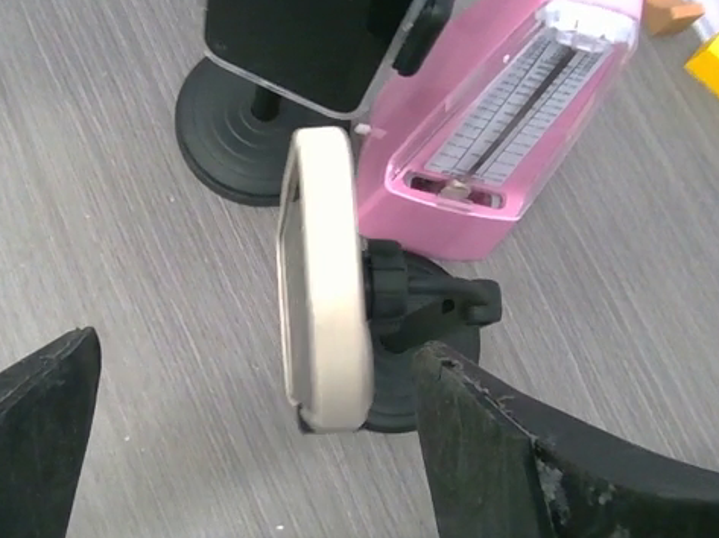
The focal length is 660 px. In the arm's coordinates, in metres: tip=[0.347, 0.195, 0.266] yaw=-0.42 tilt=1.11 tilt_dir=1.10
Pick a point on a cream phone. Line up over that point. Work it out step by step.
Cream phone: at (326, 275)
Going straight down, the gripper lands at: (213, 399)
Gap right in the image ~ 0.016 m
Gap up in the image ~ 0.017 m
Image right, in the arm's axes = (cos(yaw), sin(yaw)) = (cos(-0.42), sin(-0.42)) = (0.913, -0.408)
Image up, in the arm's axes = (-sin(yaw), cos(yaw)) = (0.408, 0.913)
Move = gap right * image right + gap up * image up = 0.016 * (0.913, -0.408) + 0.017 * (0.408, 0.913) = (0.022, 0.009) m
Goal = tip + move = (0.347, 0.195) + (0.022, 0.009) = (0.369, 0.204) m
Distance to move = sqrt(0.022**2 + 0.009**2) = 0.024 m
Lined up before moving (within 0.02 m)? 0.024 >= 0.02, so no
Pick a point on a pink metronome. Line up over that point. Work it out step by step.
Pink metronome: at (499, 108)
Going straight down, the gripper lands at: (213, 399)
Gap right in the image ~ 0.117 m
Gap up in the image ~ 0.119 m
Image right, in the arm's axes = (cos(yaw), sin(yaw)) = (cos(-0.42), sin(-0.42)) = (0.913, -0.408)
Image up, in the arm's axes = (-sin(yaw), cos(yaw)) = (0.408, 0.913)
Move = gap right * image right + gap up * image up = 0.117 * (0.913, -0.408) + 0.119 * (0.408, 0.913) = (0.155, 0.061) m
Goal = tip + move = (0.347, 0.195) + (0.155, 0.061) = (0.502, 0.256) m
Distance to move = sqrt(0.155**2 + 0.061**2) = 0.167 m
Lined up before moving (within 0.02 m)? 0.167 >= 0.02, so no
